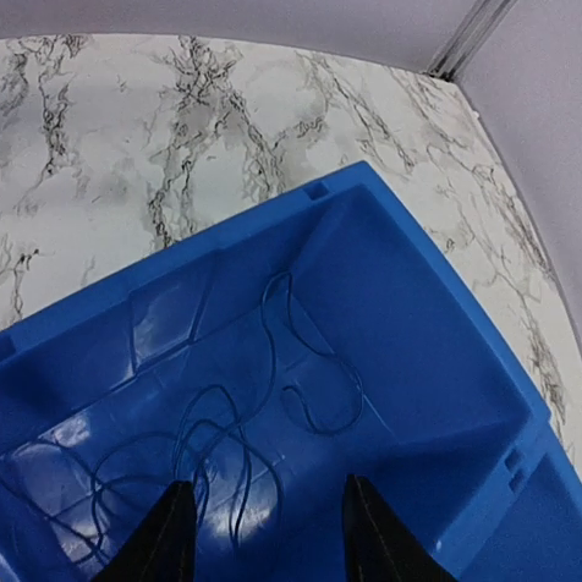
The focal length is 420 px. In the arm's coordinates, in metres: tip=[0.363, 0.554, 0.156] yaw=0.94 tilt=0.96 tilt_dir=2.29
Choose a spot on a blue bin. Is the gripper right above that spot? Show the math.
Blue bin: at (298, 346)
Where the gripper would land: (196, 490)
Offset right in the image ~ 0.060 m
Offset up in the image ~ 0.088 m
Image right, in the arm's axes = (cos(yaw), sin(yaw)) = (cos(0.94), sin(0.94)) = (0.590, 0.808)
Image up, in the arm's axes = (-sin(yaw), cos(yaw)) = (-0.808, 0.590)
Move = offset right * image right + offset up * image up = 0.060 * (0.590, 0.808) + 0.088 * (-0.808, 0.590) = (-0.036, 0.100) m
Goal = tip + move = (0.363, 0.554) + (-0.036, 0.100) = (0.327, 0.654) m
Distance to move = sqrt((-0.036)**2 + 0.100**2) = 0.106 m
Lined up (within 0.02 m)? 0.106 >= 0.02, so no
